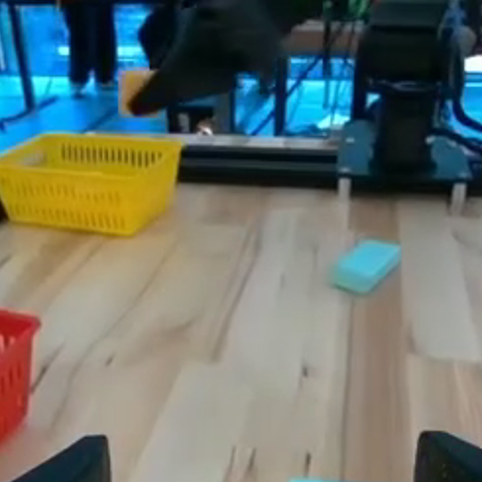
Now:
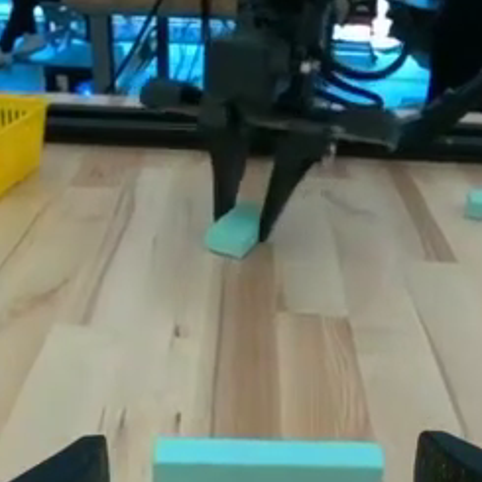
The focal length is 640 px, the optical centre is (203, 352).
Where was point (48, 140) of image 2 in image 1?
[180, 180]
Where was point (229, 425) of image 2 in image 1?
[359, 471]
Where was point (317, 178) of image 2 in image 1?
[447, 217]
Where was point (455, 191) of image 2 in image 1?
out of view
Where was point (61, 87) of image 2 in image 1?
[183, 125]
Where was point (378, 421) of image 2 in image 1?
out of view
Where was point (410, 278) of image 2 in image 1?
out of view
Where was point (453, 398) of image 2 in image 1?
out of view
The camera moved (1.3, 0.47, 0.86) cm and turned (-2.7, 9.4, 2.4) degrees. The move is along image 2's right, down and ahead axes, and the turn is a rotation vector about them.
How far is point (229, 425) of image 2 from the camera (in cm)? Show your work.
Match in image 1: (359, 471)
Lens distortion: small
With the camera's turn undone = (359, 471) rotated by (2.7, -9.4, -2.4) degrees = (254, 433)
Disparity in x = 254 − 229 = 25 px
Pixels from centre = 254 − 203 = 51 px
Depth = (focal length × move right − pixels from centre × move ahead) / disparity = (640 × 1.3 − 51 × 0.86) / 25 = (832 − 43.86) / 25 = 788.14 / 25 = 31.5 cm
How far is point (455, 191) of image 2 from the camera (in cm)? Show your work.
Match in image 1: out of view, so can't triangulate
Depth ≈ 56.6 cm
